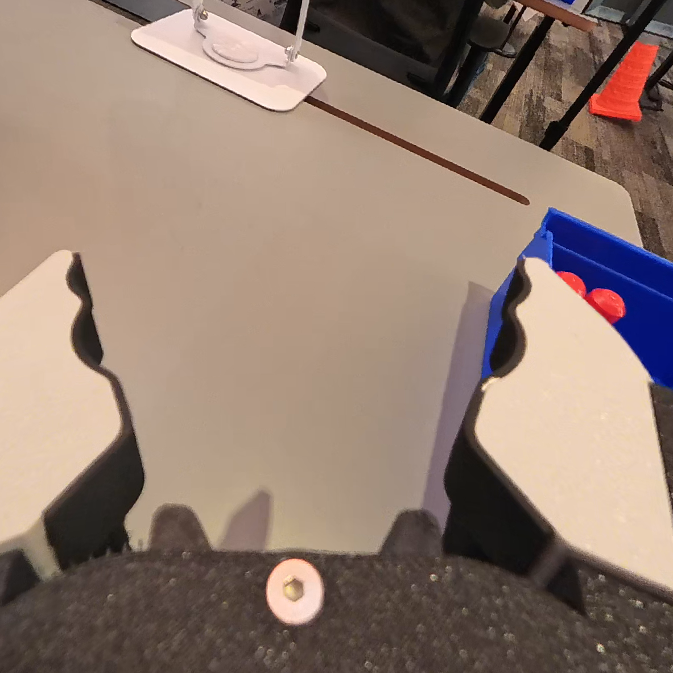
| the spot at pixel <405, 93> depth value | 0.64 meters |
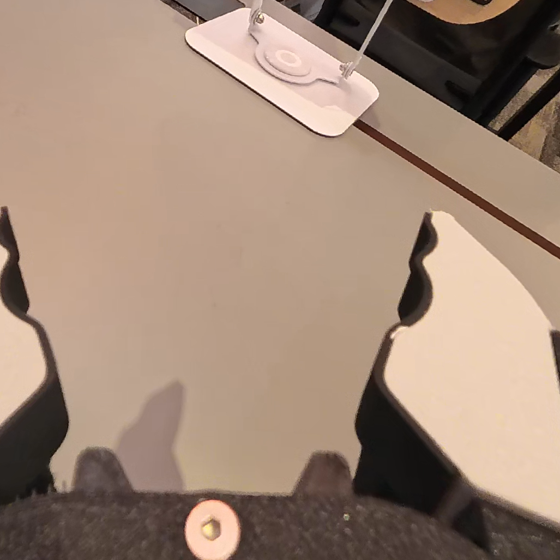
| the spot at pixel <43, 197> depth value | 0.31 meters |
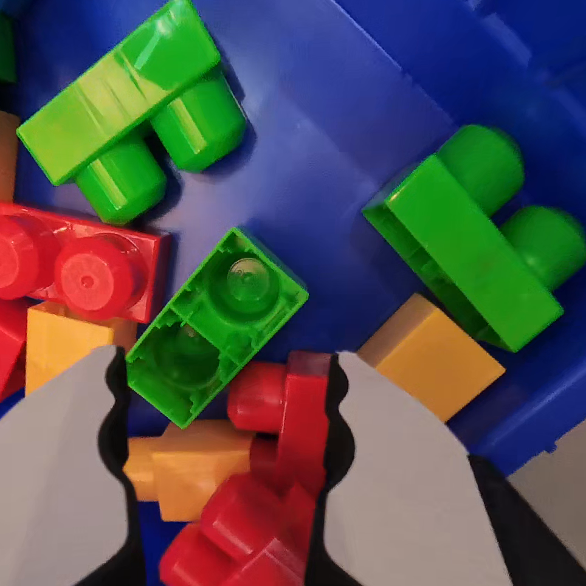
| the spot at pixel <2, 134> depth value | 0.17 meters |
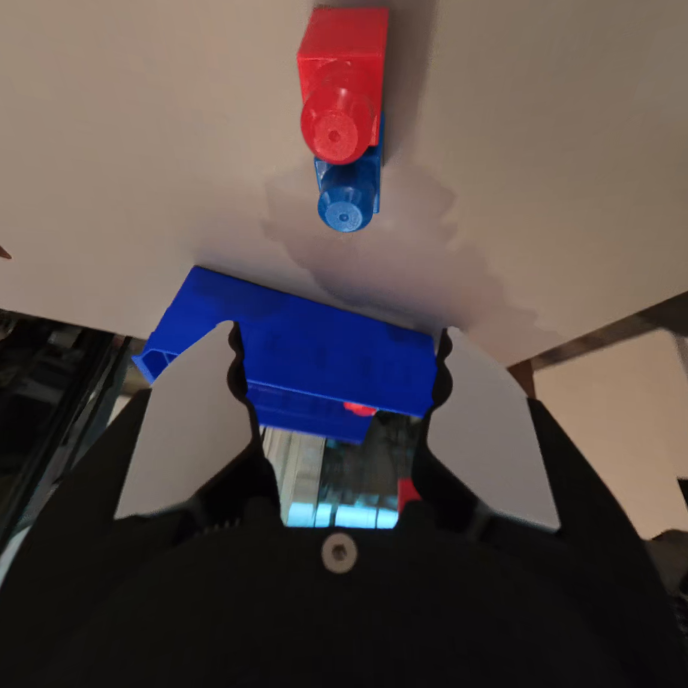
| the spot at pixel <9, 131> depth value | 0.19 meters |
